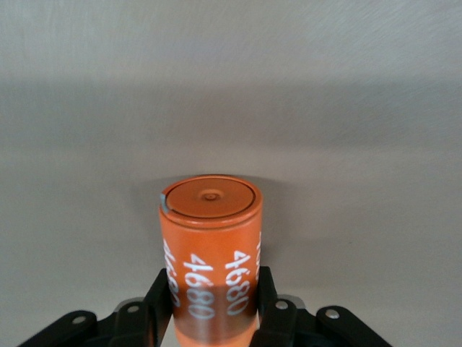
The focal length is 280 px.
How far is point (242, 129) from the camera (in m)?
0.133
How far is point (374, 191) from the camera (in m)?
0.147
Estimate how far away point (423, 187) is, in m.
0.147
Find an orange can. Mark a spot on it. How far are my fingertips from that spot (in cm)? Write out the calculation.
Where the fingertips would meet: pixel (215, 282), depth ≈ 16.4 cm
Orange can: pixel (209, 212), depth ≈ 11.0 cm
Forward = object depth − fingertip depth = 11.0 − 16.4 = -5.4 cm
Right of the fingertips ≈ 0.1 cm
Down from the fingertips ≈ -4.8 cm
Total distance = √(forward² + right² + down²) = √((-5.4)² + 0.1² + (-4.8)²) = 7.2 cm
